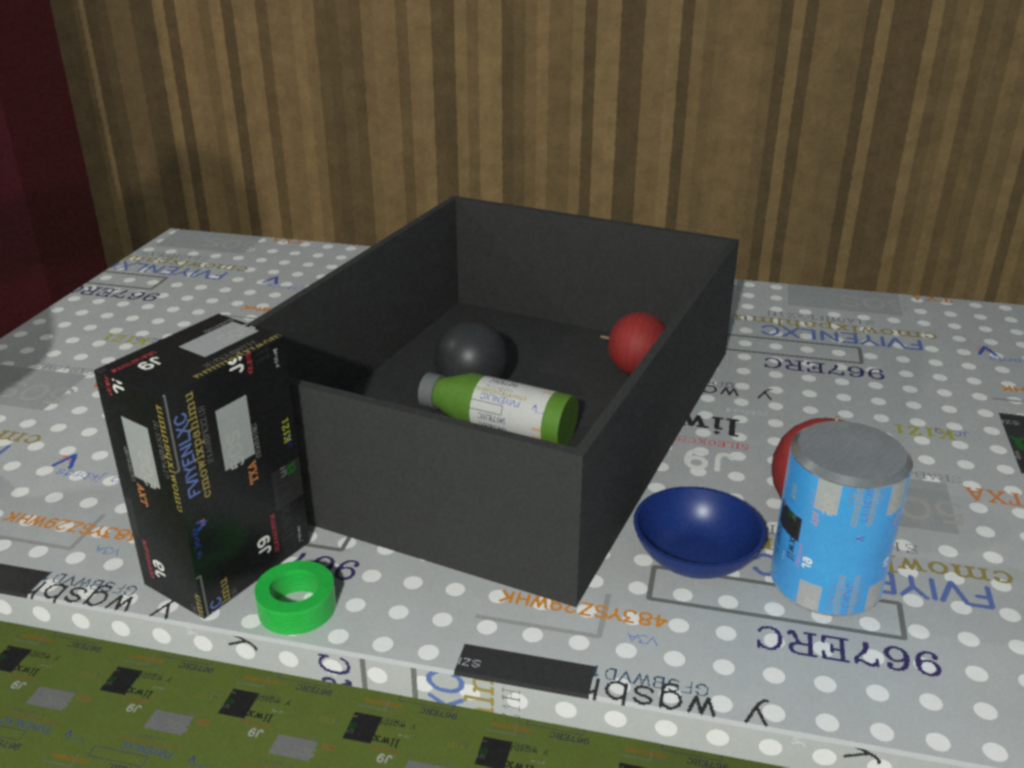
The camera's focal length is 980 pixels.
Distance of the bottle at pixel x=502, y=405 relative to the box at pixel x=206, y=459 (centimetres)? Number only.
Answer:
27.1
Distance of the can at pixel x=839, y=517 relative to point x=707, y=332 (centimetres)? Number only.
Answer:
29.1
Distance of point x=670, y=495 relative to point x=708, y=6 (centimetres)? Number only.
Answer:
248.9
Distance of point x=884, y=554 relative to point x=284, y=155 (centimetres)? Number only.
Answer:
285.7
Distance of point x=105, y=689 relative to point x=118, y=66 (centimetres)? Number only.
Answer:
205.2
